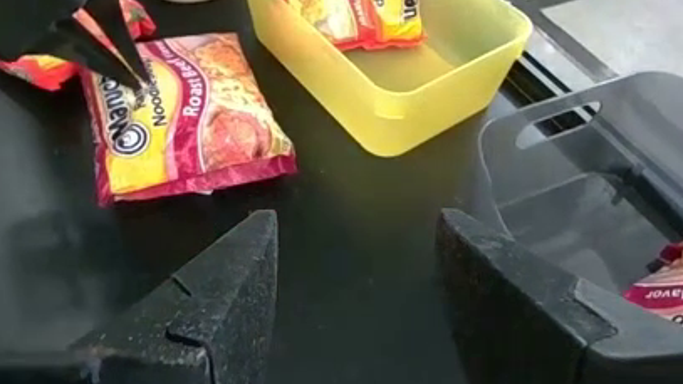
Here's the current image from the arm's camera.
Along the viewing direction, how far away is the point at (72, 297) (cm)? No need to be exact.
~29cm.
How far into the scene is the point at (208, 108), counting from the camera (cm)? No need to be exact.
~33cm.
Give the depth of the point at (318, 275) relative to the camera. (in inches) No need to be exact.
~12in.
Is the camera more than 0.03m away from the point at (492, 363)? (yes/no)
Yes.
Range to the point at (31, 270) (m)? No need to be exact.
~0.29m.
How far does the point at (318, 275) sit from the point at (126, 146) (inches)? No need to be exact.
~5in.
